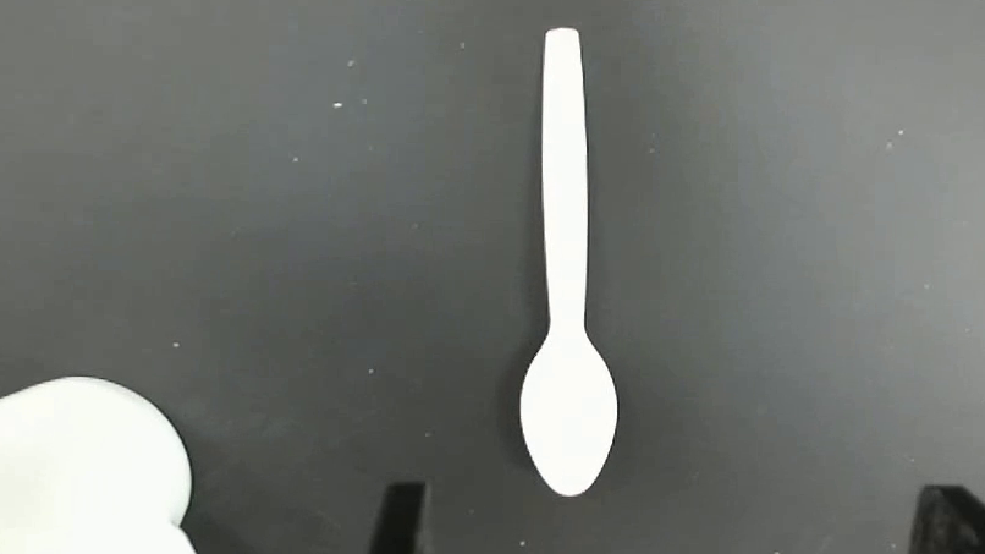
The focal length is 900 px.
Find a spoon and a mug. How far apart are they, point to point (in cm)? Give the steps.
Spoon: pixel (565, 261), depth: about 28.7 cm
Mug: pixel (28, 481), depth: about 22.5 cm
Offset across the image: about 15.4 cm
Depth offset = 28.7 - 22.5 = 6.2 cm
Total distance = sqrt(offset across the image^2 + depth offset^2) = sqrt(15.4^2 + 6.2^2) = 16.6 cm
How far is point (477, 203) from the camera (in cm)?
28.8
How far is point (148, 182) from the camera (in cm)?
28.6
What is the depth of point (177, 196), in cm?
28.7
